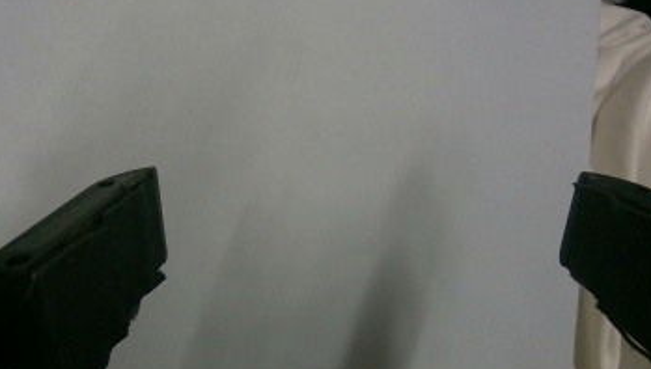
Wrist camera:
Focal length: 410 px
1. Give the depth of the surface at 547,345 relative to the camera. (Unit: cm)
14.6 centimetres
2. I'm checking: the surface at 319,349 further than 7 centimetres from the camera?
Yes
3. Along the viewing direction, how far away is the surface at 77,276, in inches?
2.5 inches
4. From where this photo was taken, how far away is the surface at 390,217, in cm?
14.8 centimetres
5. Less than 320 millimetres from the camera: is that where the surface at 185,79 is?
Yes
